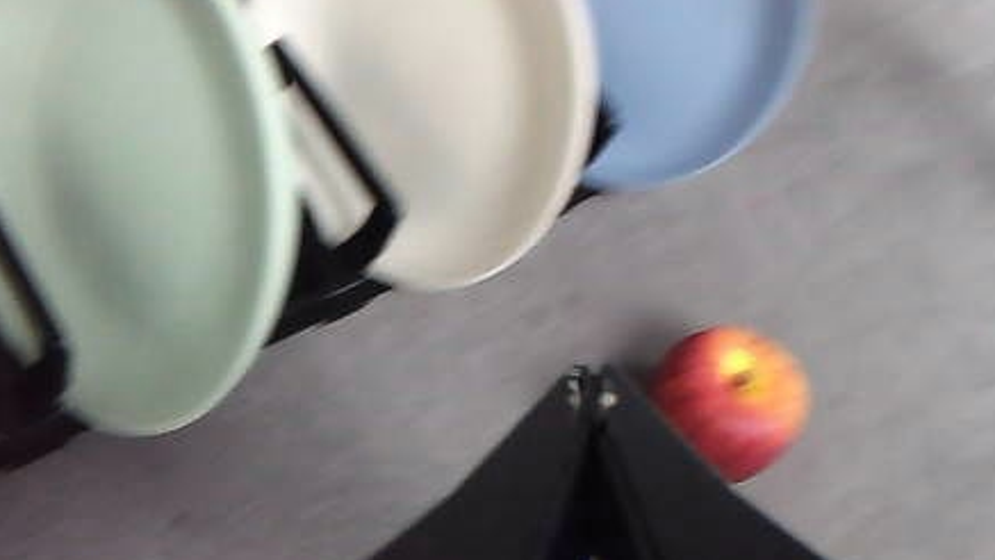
Prompt: Relative to my fingertips, how far to the side is the apple (cm)? Format: JSON Count right as positive.
Response: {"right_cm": 6.3}

Prompt: How far is the apple beyond where the jaws currently end, along the gripper axis (cm)? Format: JSON
Response: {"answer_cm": 30.0}

Prompt: Side offset from my fingertips to the green plate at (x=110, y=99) (cm)? Format: JSON Use signs: + is right.
Response: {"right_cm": -18.4}

